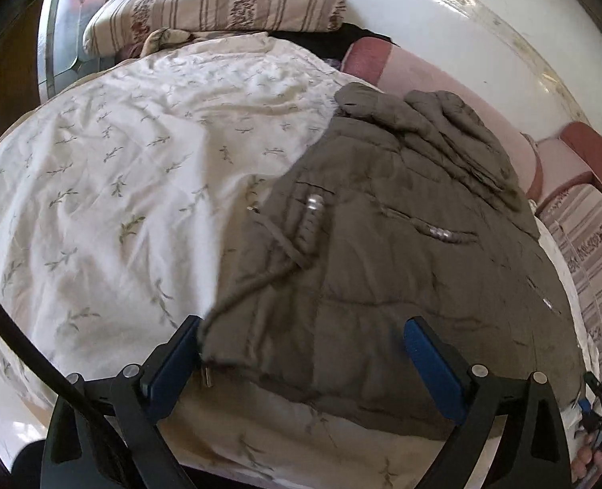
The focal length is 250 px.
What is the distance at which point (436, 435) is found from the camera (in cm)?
9.8

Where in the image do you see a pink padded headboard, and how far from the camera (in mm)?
(427, 81), 500 mm

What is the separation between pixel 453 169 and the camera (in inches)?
12.74

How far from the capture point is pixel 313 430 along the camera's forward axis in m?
0.099

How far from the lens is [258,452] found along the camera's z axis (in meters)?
0.081

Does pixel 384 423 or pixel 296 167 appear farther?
pixel 296 167

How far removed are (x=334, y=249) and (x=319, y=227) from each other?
0.053 ft

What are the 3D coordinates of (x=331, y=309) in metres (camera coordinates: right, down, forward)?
(0.015, 0.033, 0.121)

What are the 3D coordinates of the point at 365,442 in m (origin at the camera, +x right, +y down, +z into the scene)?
(0.034, 0.108, 0.099)

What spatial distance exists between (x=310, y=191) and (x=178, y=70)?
1.428 ft

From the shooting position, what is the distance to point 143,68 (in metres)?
0.326

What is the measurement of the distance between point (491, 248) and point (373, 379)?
0.224 meters

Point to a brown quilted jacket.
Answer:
(387,261)

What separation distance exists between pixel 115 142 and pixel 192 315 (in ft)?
0.658

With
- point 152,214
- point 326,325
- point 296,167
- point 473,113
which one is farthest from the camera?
point 473,113

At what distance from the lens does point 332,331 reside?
0.114 meters

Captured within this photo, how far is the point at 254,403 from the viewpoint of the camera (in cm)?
9.8

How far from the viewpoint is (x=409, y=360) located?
11.1cm

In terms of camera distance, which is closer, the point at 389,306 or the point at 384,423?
the point at 384,423
